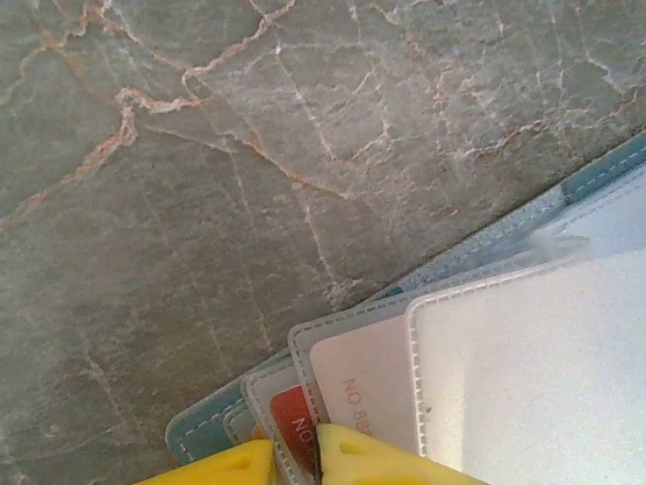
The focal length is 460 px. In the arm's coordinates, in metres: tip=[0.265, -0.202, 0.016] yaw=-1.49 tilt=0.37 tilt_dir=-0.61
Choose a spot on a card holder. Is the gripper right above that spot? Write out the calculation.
Card holder: pixel (193, 435)
Spot straight below the gripper: (290, 441)
Error right in the image ≈ -0.020 m
Error up in the image ≈ 0.002 m
Image right, in the arm's axes = (cos(yaw), sin(yaw)) = (cos(-1.49), sin(-1.49)) = (0.081, -0.997)
Image up, in the arm's axes = (-sin(yaw), cos(yaw)) = (0.997, 0.081)
Move = error right * image right + error up * image up = -0.020 * (0.081, -0.997) + 0.002 * (0.997, 0.081) = (0.000, 0.020) m
Target = tip + move = (0.265, -0.202) + (0.000, 0.020) = (0.265, -0.182) m
Length of the move = sqrt(0.000^2 + 0.020^2) = 0.02000 m
Lined up (within 0.02 m)? 0.02000 >= 0.02, so no
